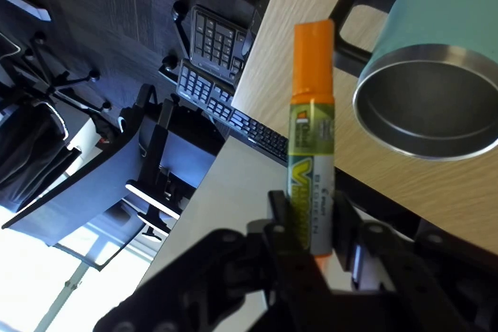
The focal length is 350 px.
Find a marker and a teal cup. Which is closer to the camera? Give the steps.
Marker: at (310, 189), depth ~ 15.2 cm
Teal cup: at (441, 74), depth ~ 21.9 cm
Comparison: 15.2 < 21.9
Closer: marker
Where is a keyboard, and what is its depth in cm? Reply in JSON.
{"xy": [218, 37], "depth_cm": 60.7}
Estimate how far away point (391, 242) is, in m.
0.12
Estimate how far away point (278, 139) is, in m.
0.80
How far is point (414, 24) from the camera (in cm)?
20.1
